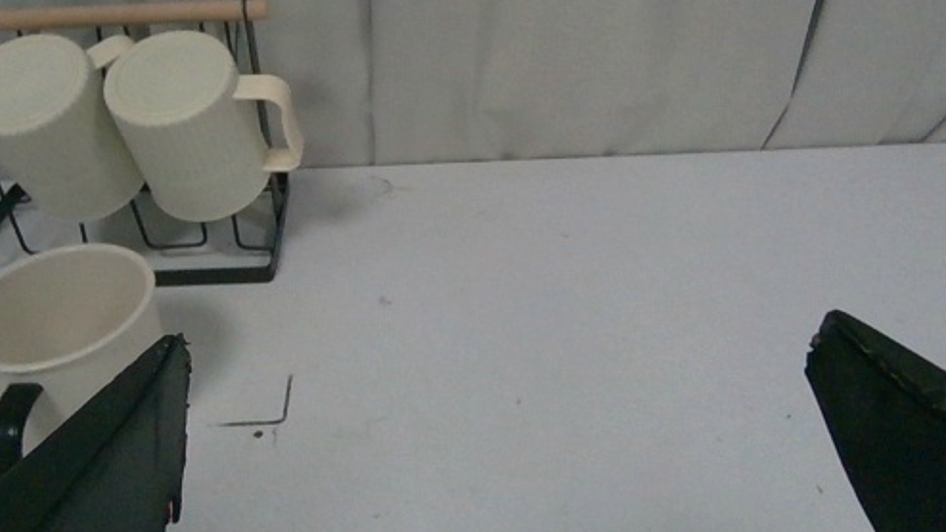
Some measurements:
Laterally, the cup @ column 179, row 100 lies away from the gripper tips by 0.14 metres left.
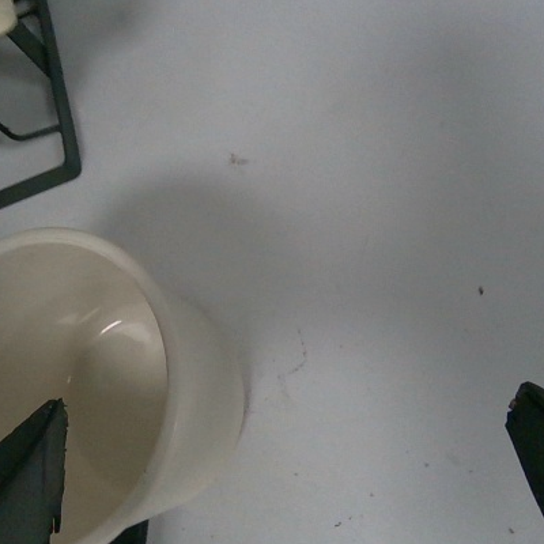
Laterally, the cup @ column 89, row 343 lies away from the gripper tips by 0.07 metres left.
